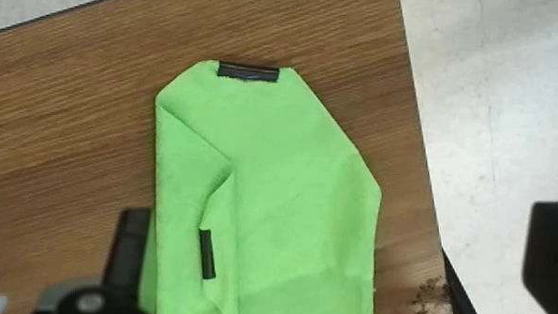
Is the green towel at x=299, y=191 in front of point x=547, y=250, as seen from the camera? No.
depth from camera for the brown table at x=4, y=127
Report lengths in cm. 52 centimeters.
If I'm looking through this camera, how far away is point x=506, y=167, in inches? 56 inches.
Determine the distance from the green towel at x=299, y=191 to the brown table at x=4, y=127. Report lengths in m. 0.24 meters.
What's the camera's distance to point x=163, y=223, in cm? 57 centimeters.
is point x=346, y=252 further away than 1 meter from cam No.
